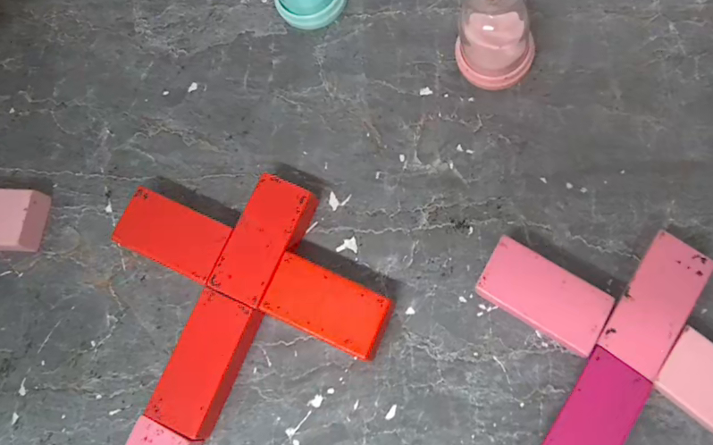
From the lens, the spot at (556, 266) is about 10.8 in away.
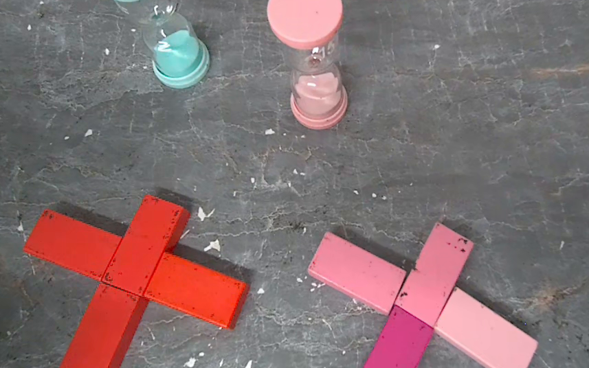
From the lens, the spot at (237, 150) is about 14.1 in away.
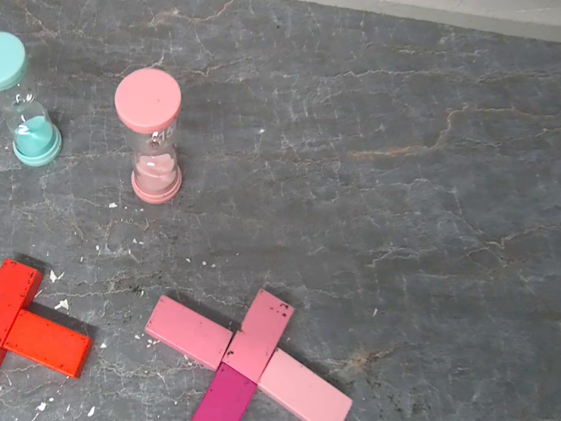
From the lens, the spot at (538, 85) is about 18.5 in away.
